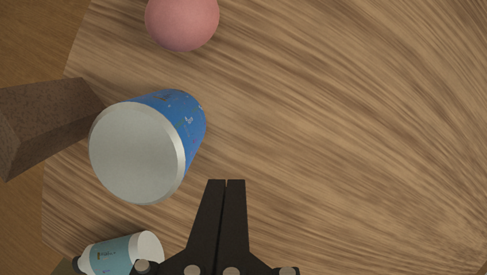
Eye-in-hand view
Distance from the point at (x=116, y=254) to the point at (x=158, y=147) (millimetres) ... 200 mm
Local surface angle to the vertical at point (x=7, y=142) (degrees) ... 90°
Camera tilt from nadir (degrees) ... 16°
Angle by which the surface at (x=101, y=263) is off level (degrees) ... 31°
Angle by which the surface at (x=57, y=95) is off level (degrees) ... 90°
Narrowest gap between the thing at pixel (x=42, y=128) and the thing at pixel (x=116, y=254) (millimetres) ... 132 mm
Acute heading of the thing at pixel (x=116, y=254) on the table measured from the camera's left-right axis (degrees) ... 22°
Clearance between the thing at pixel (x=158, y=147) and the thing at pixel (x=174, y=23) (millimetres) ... 37 mm
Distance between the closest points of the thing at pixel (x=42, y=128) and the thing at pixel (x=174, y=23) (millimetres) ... 99 mm
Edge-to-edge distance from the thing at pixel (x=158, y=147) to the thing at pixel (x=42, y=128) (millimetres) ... 44 mm
